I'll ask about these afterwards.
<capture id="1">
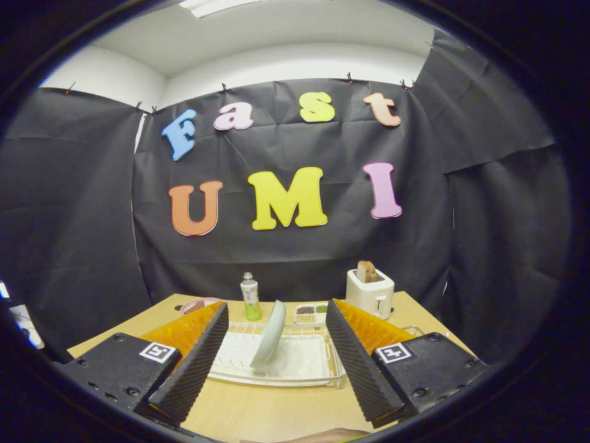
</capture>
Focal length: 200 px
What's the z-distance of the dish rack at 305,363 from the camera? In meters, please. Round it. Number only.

0.37

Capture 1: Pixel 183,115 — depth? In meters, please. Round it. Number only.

0.92

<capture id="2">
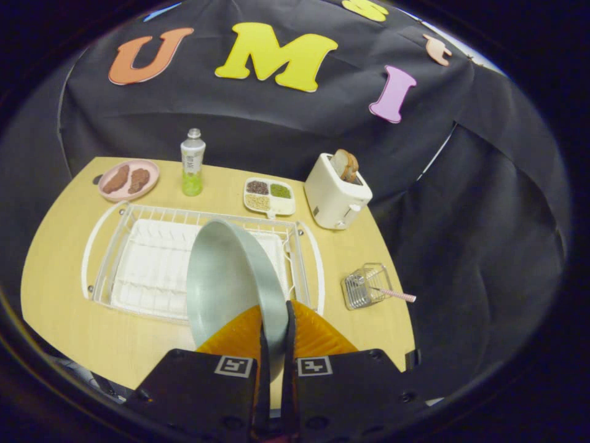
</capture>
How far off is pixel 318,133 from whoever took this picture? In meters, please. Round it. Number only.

0.69

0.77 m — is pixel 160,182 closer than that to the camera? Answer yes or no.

Yes

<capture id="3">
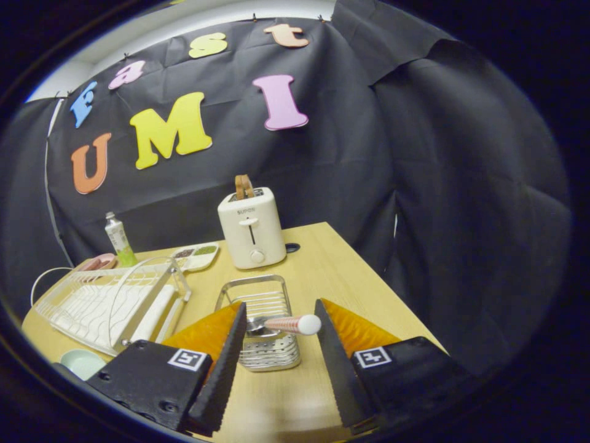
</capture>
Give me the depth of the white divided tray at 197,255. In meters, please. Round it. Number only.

0.50

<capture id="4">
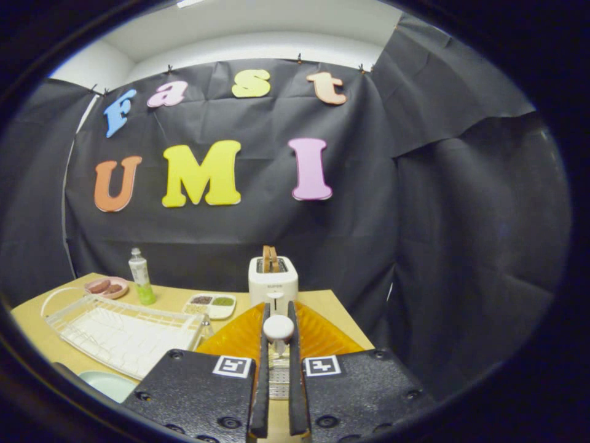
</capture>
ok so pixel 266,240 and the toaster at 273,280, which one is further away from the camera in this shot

pixel 266,240

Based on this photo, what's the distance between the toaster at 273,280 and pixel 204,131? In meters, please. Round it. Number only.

0.76

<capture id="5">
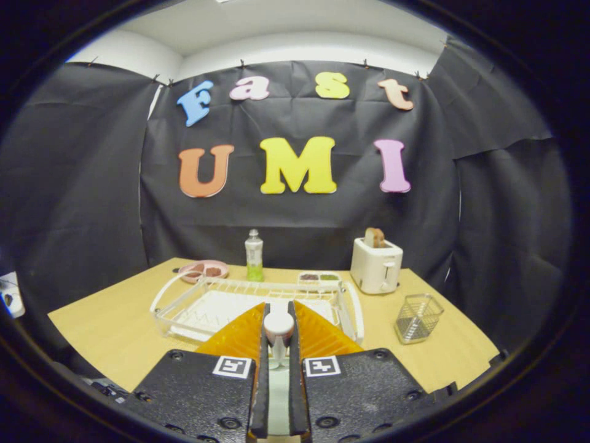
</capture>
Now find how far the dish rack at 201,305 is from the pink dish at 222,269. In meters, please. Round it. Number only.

0.31

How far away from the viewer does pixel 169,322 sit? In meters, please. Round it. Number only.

0.28

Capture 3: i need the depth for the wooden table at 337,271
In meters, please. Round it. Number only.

0.36

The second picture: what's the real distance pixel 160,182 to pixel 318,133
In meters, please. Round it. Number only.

0.60

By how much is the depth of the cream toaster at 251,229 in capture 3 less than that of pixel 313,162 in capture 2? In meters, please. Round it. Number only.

0.42

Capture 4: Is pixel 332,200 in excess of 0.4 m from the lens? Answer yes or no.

Yes

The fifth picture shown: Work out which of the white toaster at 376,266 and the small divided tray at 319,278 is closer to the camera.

white toaster

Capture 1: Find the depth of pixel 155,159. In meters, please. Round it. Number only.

0.92

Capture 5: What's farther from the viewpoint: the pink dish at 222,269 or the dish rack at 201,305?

pink dish

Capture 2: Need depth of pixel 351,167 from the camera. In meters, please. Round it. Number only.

0.55

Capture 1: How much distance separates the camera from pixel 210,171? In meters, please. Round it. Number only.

0.91

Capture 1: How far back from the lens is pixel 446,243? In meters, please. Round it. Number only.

0.83

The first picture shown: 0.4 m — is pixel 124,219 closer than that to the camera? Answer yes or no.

No

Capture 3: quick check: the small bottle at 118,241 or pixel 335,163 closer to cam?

small bottle at 118,241

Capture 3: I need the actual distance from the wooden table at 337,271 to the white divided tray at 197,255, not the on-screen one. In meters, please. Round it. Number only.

0.38

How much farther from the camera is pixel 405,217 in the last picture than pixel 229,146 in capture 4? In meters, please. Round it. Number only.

0.13

